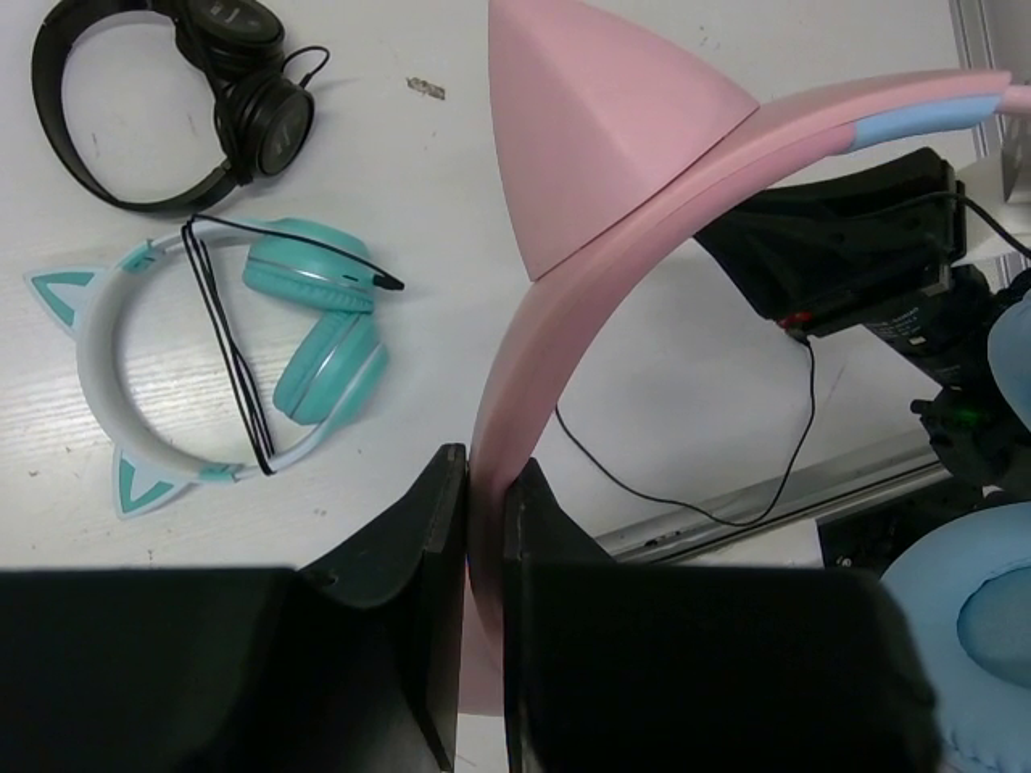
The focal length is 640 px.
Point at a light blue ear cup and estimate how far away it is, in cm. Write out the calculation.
Position in the image: (331, 377)
Endpoints: (300, 424), (371, 317)
Span in pixels = √((371 − 300)² + (424 − 317)²) = 128 px
True span ≈ 8.5 cm
Depth = focal length × true span ÷ span in pixels = 640 × 8.5 ÷ 128 = 42.5 cm
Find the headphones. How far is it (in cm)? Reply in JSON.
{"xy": [231, 39], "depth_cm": 40.5}
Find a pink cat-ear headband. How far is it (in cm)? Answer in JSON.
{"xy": [629, 144], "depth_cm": 9.9}
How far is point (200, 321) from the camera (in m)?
0.447
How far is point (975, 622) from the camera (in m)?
0.153
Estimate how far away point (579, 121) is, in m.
0.103
